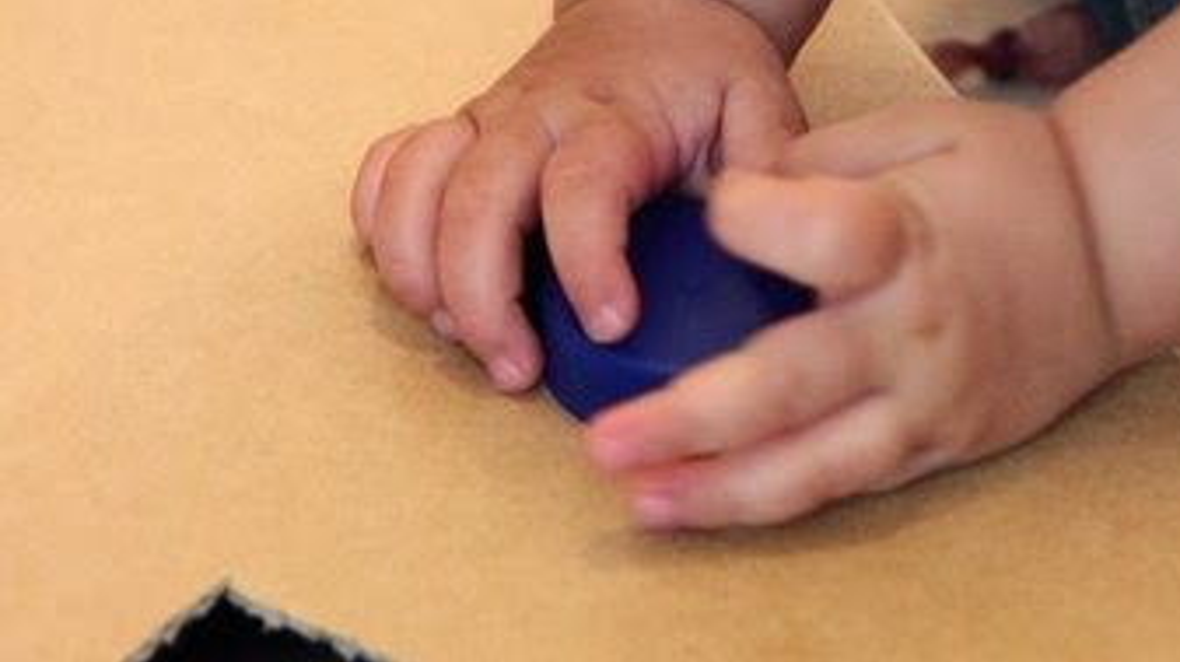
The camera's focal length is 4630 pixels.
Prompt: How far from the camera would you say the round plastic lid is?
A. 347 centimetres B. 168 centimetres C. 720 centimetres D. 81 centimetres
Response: D

